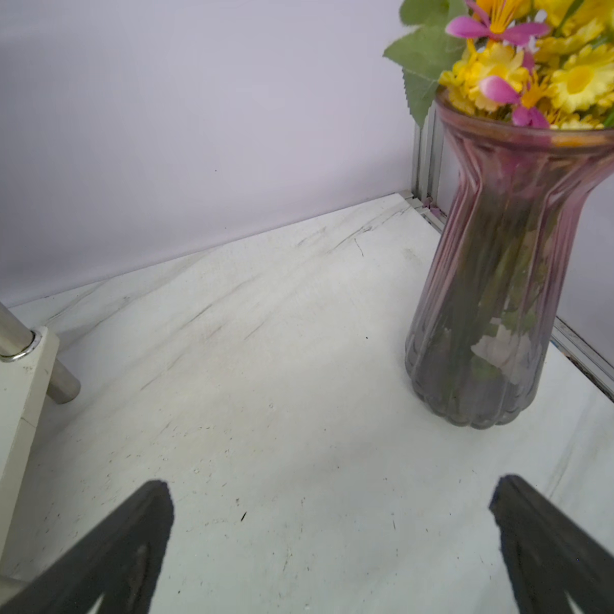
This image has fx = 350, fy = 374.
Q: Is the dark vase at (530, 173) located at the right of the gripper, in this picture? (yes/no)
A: yes
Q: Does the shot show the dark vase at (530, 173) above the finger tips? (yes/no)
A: yes
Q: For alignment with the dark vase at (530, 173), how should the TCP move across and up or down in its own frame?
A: right: 0.085 meters and up: 0.067 meters
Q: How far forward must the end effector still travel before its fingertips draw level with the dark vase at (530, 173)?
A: 0.092 meters
